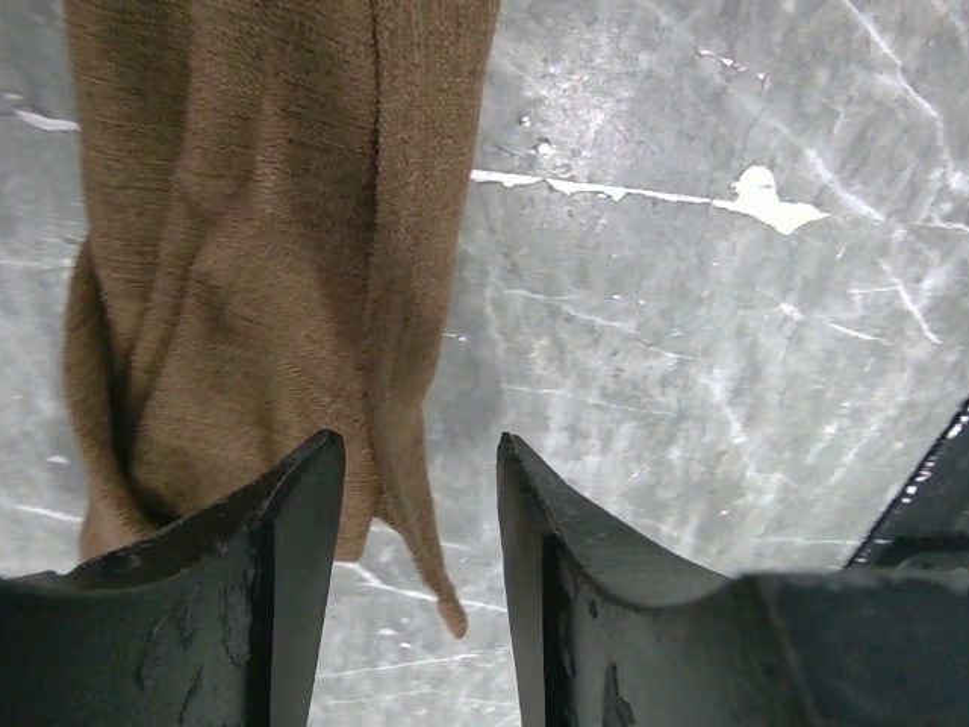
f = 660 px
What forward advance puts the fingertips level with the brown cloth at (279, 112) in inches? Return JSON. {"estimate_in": 2}
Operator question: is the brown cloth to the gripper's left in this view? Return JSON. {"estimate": true}
